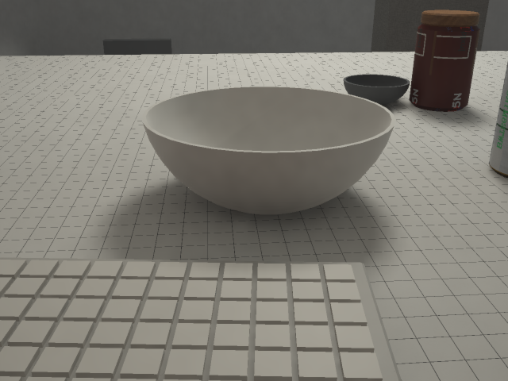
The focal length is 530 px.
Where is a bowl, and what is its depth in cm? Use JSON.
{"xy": [376, 92], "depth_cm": 69.6}
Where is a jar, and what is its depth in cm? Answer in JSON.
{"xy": [444, 59], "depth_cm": 66.5}
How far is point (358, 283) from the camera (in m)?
0.295
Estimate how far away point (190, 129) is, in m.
0.477
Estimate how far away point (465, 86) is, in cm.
68.3
